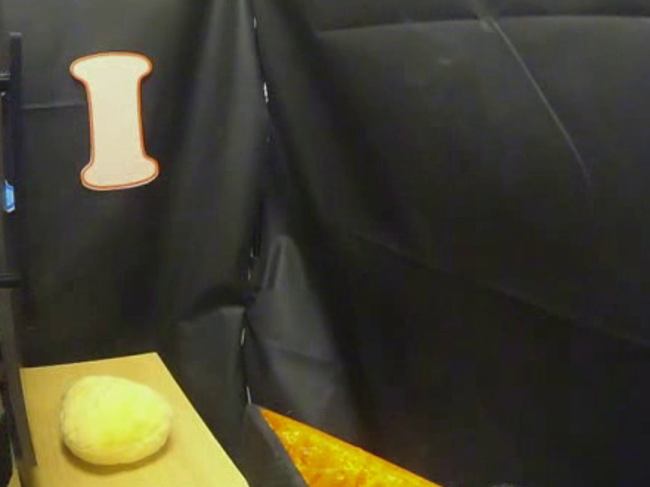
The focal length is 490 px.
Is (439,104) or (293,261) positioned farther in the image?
(293,261)

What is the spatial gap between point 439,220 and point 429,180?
0.203 ft

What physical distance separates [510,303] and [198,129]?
0.668m

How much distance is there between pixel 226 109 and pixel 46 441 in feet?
2.505

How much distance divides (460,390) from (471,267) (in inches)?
8.44

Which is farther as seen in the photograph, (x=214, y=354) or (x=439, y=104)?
(x=214, y=354)

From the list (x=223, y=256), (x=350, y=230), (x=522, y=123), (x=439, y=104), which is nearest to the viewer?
(x=522, y=123)

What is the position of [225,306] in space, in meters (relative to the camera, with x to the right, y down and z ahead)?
(-0.211, 0.154, 1.007)

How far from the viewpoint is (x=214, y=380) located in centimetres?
102.7

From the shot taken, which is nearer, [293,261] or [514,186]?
[514,186]

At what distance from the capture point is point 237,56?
2.897 feet

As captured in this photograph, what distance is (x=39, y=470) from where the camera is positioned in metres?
0.518

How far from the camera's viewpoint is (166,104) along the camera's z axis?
2.730 ft

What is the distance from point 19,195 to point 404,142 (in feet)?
2.072

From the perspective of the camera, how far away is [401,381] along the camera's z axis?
0.789 metres

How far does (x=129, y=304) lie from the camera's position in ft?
2.891

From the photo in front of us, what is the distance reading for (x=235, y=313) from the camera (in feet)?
3.336

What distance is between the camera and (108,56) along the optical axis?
727mm

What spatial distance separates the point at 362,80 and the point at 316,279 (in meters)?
0.443

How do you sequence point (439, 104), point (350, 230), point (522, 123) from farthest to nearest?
point (350, 230) > point (439, 104) > point (522, 123)

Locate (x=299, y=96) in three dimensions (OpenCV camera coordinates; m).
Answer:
(-0.033, -0.297, 0.834)

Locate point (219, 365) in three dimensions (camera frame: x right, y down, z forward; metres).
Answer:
(-0.221, 0.311, 1.024)

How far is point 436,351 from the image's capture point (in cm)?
71.6
